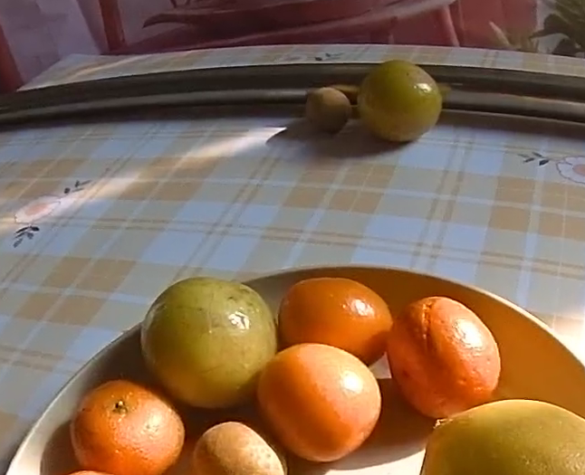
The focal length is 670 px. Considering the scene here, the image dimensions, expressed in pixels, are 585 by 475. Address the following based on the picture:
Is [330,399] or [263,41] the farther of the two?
[263,41]

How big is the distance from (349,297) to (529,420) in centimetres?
8.7

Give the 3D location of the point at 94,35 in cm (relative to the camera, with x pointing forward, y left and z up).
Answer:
(73.6, 21.6, 24.1)

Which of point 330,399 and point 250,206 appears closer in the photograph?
point 330,399

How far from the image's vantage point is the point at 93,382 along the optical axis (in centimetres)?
23.3

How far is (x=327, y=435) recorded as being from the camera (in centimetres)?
19.7

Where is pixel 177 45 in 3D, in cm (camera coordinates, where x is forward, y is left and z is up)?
(76.5, 12.5, 22.9)

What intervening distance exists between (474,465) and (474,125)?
28.4 centimetres

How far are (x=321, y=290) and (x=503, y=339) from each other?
0.066 meters

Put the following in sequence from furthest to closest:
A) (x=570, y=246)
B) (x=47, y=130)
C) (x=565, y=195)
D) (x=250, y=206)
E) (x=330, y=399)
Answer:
1. (x=47, y=130)
2. (x=250, y=206)
3. (x=565, y=195)
4. (x=570, y=246)
5. (x=330, y=399)

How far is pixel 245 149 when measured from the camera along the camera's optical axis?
1.365ft

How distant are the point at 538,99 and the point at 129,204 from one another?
248mm

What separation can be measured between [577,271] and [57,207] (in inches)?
11.63

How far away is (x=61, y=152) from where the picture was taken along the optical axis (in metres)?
0.471

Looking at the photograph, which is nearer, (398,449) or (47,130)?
(398,449)

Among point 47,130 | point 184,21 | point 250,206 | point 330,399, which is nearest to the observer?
point 330,399

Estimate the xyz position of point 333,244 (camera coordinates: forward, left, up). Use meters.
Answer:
(0.321, -0.019, -0.003)

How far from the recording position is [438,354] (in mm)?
203

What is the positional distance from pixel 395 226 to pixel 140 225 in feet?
0.448

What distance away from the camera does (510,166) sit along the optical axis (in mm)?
357

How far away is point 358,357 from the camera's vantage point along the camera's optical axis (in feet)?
0.739

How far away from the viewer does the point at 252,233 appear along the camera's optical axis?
33.8cm

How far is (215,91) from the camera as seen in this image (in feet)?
1.519
